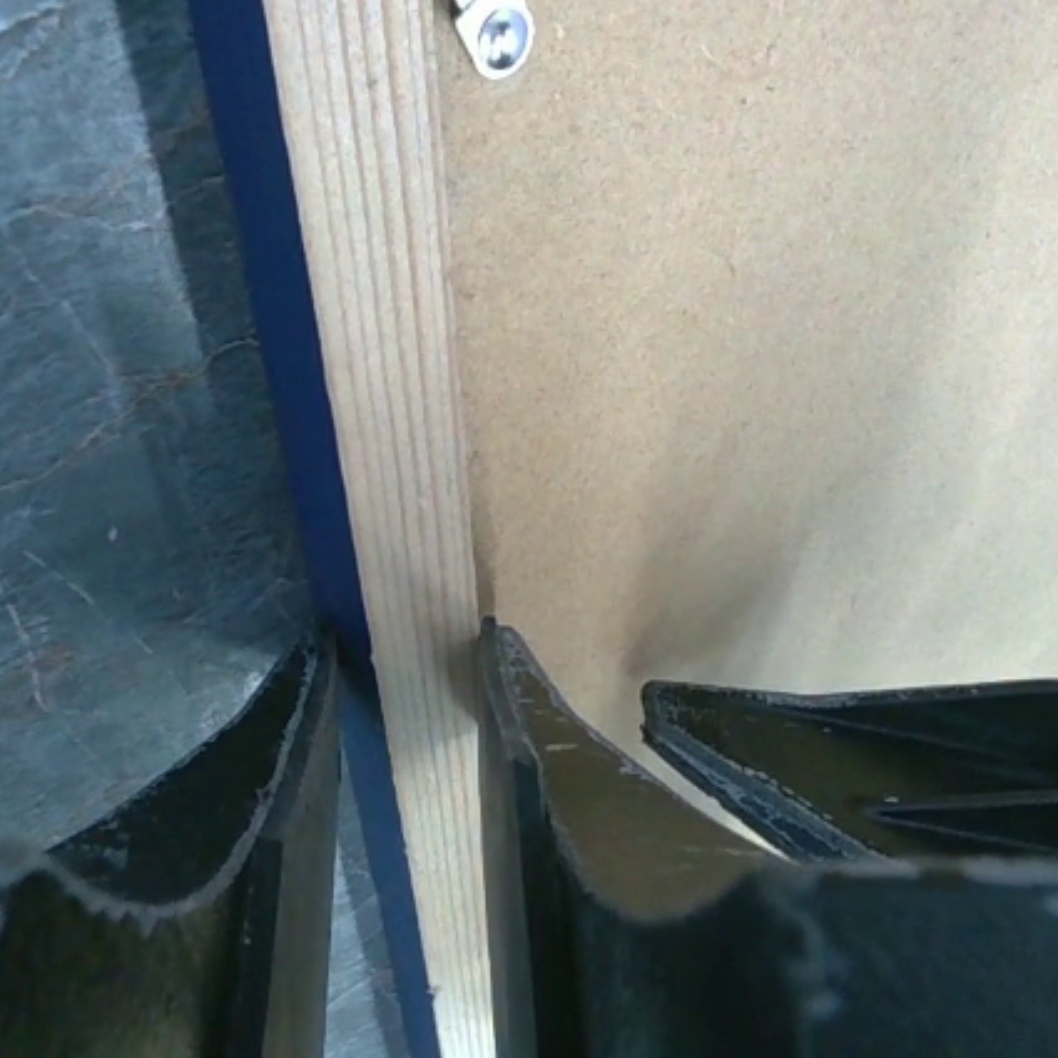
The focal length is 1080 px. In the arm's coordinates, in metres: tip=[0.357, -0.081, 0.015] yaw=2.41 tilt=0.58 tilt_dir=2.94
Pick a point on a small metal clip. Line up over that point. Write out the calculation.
Small metal clip: at (499, 36)
Going straight down, the gripper lands at: (387, 616)
Error right in the picture ≈ 0.008 m
Error up in the picture ≈ 0.078 m
Picture right, in the arm's axes = (cos(yaw), sin(yaw)) = (cos(2.41), sin(2.41)) = (-0.744, 0.668)
Picture up, in the arm's axes = (-sin(yaw), cos(yaw)) = (-0.668, -0.744)
Move = error right · picture right + error up · picture up = 0.008 · (-0.744, 0.668) + 0.078 · (-0.668, -0.744) = (-0.058, -0.053) m
New position = tip + move = (0.357, -0.081) + (-0.058, -0.053) = (0.299, -0.134) m
Length of the move = √((-0.058)² + (-0.053)²) = 0.079 m
Lined up already (within 0.02 m)? 0.079 ≥ 0.02, so no
